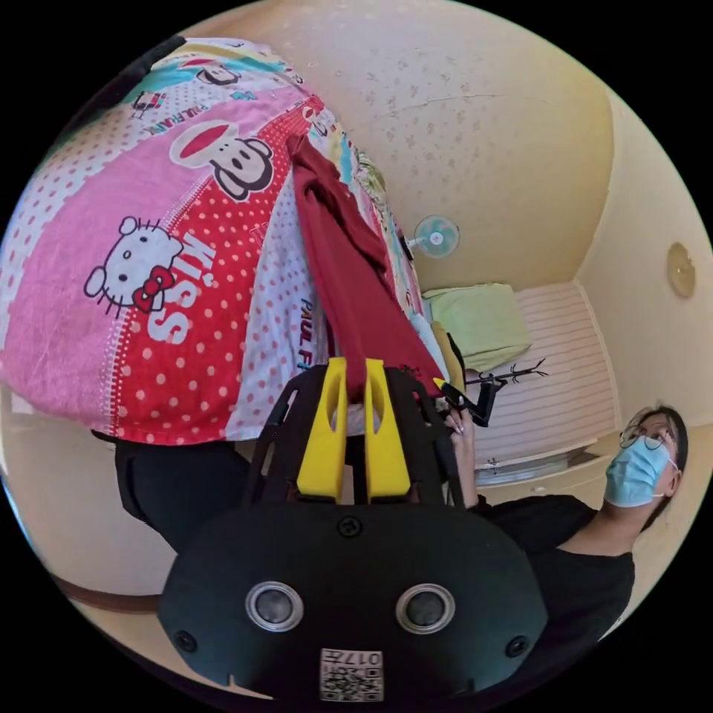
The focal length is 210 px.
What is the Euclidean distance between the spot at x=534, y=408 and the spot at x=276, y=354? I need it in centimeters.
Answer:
287.3 cm
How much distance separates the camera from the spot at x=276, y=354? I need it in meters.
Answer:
0.225 m
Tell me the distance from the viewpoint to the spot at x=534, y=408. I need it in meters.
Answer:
1.974 m
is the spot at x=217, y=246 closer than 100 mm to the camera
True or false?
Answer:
false
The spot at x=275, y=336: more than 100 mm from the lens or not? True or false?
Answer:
true
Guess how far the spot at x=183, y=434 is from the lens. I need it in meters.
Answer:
0.143 m
